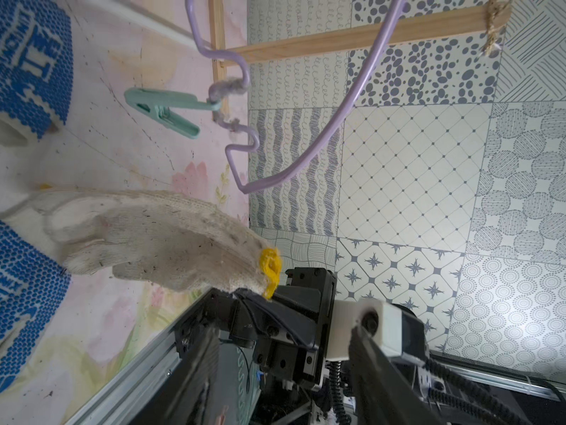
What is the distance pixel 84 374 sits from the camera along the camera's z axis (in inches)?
11.53

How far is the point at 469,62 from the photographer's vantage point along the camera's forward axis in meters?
0.546

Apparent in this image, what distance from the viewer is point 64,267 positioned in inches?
9.81

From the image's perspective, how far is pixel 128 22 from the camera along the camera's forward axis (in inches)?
11.82

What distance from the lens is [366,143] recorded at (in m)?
0.652

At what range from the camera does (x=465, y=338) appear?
27.47 inches

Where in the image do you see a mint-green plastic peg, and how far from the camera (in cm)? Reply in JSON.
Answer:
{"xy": [162, 111], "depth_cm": 19.2}

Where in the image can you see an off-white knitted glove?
(162, 238)

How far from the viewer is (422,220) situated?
653 millimetres

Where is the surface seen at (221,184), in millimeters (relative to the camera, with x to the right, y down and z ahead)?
(-142, -61, 549)

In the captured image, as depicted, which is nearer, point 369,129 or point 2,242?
point 2,242

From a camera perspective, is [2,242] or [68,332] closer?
[2,242]

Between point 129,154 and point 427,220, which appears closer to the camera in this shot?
point 129,154

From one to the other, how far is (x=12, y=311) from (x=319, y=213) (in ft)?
2.083

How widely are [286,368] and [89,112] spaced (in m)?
0.332

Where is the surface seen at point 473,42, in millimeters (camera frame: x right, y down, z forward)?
(439, -366, 536)

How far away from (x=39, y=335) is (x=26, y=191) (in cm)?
13.6

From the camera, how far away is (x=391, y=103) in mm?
613

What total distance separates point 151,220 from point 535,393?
101.9 cm
